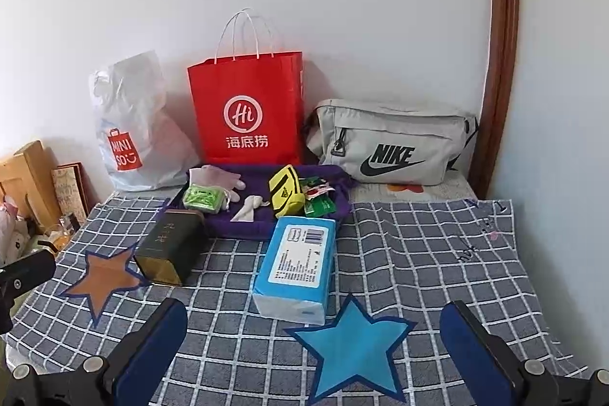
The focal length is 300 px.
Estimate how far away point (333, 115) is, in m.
0.613
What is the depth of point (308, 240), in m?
0.426
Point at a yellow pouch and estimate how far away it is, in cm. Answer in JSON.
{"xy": [287, 197], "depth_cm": 55.1}
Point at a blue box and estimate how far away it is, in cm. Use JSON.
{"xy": [292, 278], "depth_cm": 37.0}
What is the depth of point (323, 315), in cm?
36.2
